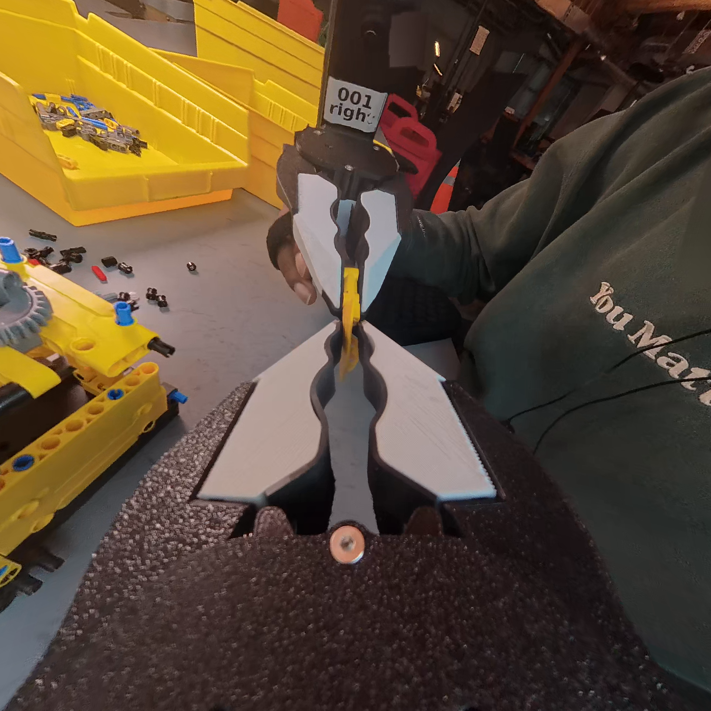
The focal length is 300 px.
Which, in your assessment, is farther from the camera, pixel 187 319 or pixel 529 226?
pixel 529 226

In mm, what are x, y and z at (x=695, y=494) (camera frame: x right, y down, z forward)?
(177, 72, 155)

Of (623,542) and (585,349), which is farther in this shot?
(585,349)

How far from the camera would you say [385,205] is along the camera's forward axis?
0.193 metres

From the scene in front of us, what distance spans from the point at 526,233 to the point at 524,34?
644.2 cm

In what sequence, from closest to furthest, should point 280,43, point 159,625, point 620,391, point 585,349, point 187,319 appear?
1. point 159,625
2. point 620,391
3. point 585,349
4. point 187,319
5. point 280,43

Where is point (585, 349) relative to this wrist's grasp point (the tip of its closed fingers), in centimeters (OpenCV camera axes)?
(17.0, 1.0, 6.8)

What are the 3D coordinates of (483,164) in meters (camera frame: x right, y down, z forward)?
(1.441, -2.148, 3.349)

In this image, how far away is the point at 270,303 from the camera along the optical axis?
300 millimetres

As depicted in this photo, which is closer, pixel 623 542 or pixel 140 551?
pixel 140 551

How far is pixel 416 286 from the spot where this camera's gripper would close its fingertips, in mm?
269

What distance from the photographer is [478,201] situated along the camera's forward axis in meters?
3.334

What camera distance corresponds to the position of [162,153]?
0.410 metres

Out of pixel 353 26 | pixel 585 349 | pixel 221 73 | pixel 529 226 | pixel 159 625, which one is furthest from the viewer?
pixel 221 73

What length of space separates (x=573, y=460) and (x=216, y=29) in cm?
82.6

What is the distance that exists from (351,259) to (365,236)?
5.8 cm

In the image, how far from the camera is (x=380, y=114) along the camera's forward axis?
0.692 feet

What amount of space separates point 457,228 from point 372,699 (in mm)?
417

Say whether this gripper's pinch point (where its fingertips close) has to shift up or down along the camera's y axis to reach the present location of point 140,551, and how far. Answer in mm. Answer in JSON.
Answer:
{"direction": "down", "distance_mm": 50}

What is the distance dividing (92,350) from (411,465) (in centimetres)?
11.4

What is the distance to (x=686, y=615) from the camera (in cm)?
14.9

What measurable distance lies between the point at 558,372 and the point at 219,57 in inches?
30.48

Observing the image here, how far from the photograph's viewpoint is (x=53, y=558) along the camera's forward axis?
0.126 meters

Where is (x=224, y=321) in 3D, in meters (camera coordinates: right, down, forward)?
(-0.115, -0.030, 0.262)

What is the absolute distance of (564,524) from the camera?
5.9 centimetres

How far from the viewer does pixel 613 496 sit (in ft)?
0.599

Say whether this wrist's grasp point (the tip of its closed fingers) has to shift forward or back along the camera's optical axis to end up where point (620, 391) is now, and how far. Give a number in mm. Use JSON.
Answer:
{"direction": "forward", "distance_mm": 42}
